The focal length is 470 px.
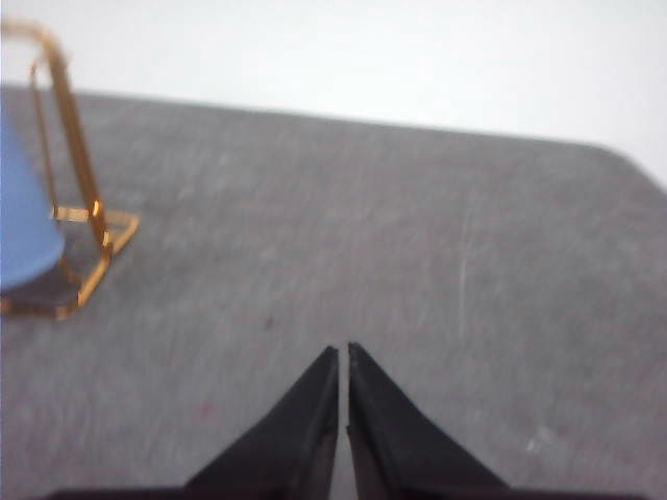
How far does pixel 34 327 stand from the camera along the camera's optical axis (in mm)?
305

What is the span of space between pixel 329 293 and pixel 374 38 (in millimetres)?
418

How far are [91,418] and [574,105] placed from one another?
685 millimetres

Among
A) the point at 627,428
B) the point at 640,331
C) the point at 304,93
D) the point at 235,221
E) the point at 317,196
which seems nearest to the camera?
the point at 627,428

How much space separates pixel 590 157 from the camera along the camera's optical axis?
2.147 ft

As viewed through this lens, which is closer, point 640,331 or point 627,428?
point 627,428

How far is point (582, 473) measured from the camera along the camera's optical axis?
0.840ft

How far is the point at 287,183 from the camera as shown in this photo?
1.652 ft

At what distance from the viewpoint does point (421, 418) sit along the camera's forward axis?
0.076m

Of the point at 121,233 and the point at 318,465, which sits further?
the point at 121,233

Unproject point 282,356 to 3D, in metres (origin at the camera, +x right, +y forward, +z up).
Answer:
(-0.039, 0.305, -0.070)

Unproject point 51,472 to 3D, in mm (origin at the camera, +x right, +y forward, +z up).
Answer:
(-141, 229, -109)

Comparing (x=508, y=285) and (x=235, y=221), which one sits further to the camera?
(x=235, y=221)

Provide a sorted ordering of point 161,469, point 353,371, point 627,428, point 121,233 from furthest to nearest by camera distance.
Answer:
point 121,233, point 627,428, point 161,469, point 353,371

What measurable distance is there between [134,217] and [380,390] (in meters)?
0.391

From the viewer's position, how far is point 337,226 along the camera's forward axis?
17.43 inches

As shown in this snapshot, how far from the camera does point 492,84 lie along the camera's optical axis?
657 millimetres

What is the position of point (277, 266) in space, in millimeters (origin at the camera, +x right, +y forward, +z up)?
(-53, 383, -14)

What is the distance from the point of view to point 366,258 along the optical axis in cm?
40.3

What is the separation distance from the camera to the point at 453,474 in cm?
6.0

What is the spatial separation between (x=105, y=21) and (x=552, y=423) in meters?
0.699

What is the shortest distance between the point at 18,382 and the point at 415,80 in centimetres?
57.5

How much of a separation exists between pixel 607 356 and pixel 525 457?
11.7 cm
